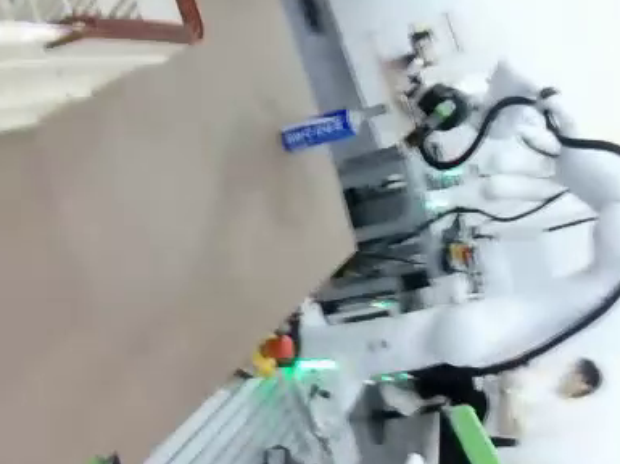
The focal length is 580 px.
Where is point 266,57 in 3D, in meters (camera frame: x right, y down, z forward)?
(-0.076, -0.324, 1.048)

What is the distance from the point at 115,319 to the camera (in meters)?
0.555

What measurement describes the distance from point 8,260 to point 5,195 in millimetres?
58

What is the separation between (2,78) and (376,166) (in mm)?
2914

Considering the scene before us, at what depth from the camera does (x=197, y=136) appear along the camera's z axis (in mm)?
776

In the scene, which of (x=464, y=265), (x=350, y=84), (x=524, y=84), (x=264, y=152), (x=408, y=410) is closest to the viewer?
(x=264, y=152)

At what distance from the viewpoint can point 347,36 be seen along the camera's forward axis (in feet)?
14.868

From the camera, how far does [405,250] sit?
3.224 meters

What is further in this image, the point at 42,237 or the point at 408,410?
the point at 408,410

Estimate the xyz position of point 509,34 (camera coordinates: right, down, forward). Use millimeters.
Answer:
(1496, -1460, 4001)

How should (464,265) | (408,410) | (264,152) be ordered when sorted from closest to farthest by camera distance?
(264,152) → (464,265) → (408,410)

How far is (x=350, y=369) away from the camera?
1.111 meters

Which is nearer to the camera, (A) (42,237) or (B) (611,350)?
(A) (42,237)

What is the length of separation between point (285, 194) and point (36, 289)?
22.37 inches

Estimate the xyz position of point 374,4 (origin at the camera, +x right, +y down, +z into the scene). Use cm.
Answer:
(53.1, -179.5, 436.0)

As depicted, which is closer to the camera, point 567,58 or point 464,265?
point 464,265

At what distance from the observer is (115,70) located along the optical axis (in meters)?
0.413

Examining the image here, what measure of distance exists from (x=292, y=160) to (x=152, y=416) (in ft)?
1.945

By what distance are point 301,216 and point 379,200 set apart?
2336 mm

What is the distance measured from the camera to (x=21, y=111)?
1.420ft

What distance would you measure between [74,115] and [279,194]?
0.456 metres

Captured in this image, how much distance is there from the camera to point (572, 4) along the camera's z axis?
3739mm

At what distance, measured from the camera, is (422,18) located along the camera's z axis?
4240mm
